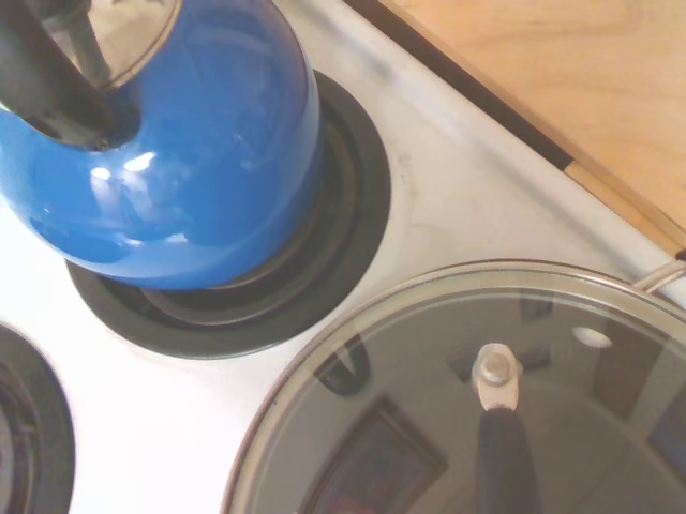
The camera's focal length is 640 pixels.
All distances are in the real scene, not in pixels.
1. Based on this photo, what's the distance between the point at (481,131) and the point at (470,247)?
2.6 in
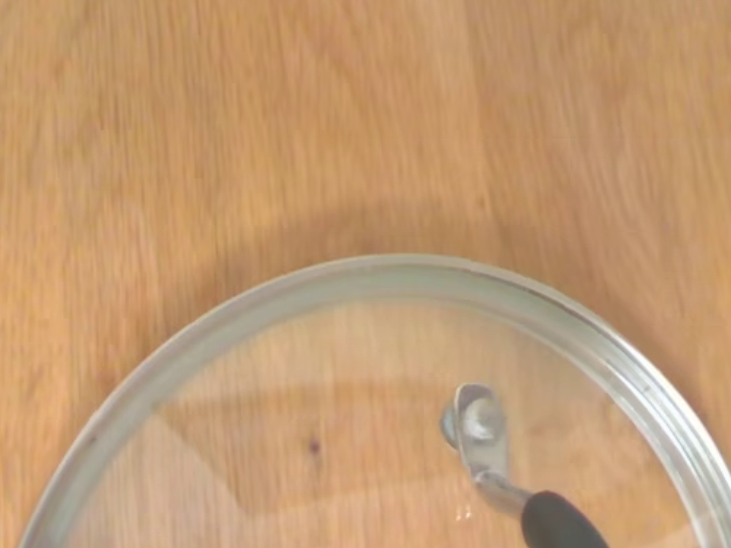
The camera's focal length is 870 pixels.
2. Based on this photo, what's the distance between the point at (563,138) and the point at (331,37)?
2.8 in
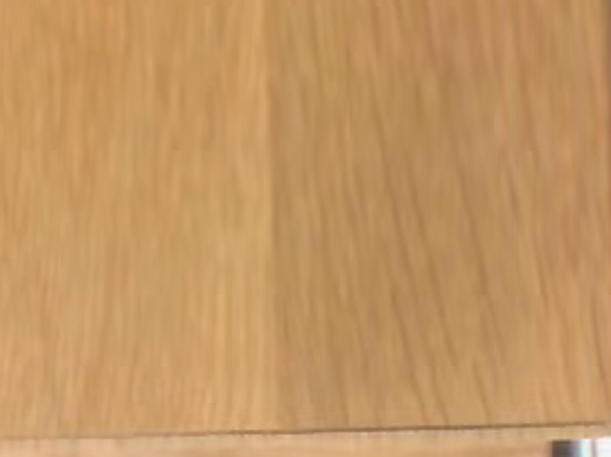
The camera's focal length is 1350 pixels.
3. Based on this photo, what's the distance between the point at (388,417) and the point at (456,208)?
1.3 in
